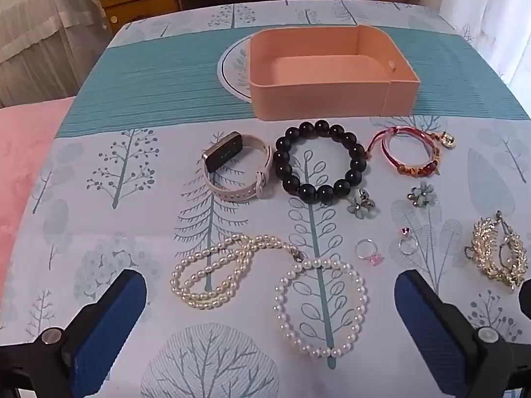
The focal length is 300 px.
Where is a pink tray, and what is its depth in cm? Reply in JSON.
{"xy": [304, 72], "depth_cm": 36.7}
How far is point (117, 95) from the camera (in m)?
0.37
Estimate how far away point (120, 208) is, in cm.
26.5
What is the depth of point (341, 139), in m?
0.29
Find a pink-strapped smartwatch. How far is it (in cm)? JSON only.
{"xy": [230, 145], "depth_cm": 27.8}
